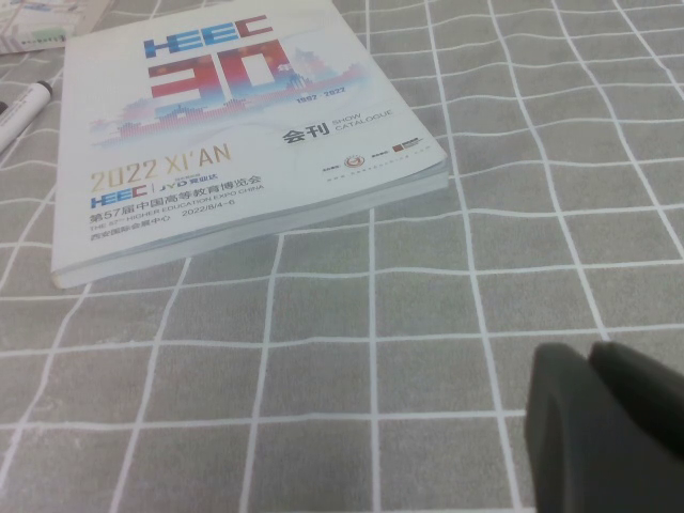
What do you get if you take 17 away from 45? 28
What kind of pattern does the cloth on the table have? White grid lines on grey
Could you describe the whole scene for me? A thick, mostly white show catalogue with red and blue graphics lies on a grey cloth with white grid lines. Part of a white marker-like object is at the left edge, and another printed item peeks in at the top left corner. A dark, blurry shape, probably part of the gripper, shows at the lower right.
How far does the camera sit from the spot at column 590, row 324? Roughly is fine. 0.26 m
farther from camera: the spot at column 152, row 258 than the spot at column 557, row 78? no
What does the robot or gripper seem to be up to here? Possibly approaching items on a table
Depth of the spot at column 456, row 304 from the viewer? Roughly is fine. 0.27 m
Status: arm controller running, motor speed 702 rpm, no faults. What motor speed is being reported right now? 702 rpm
